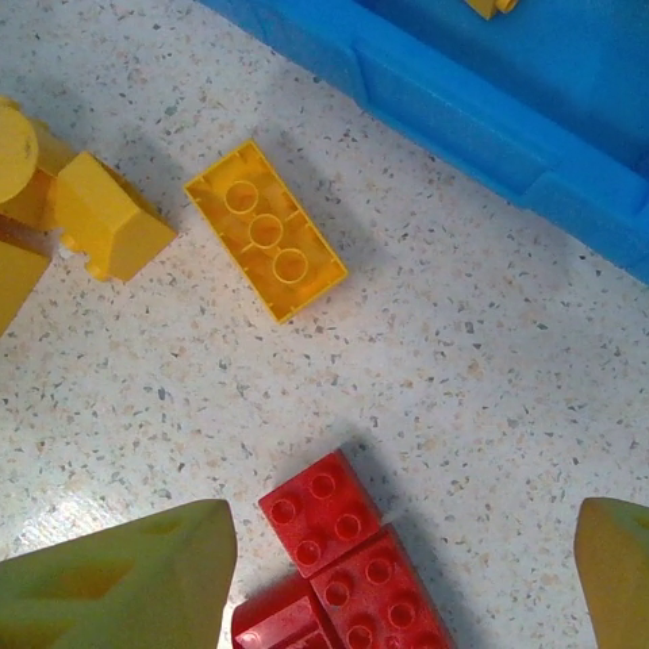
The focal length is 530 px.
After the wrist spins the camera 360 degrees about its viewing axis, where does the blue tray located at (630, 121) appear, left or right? right
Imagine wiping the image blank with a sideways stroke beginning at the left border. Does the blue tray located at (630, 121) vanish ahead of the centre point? no
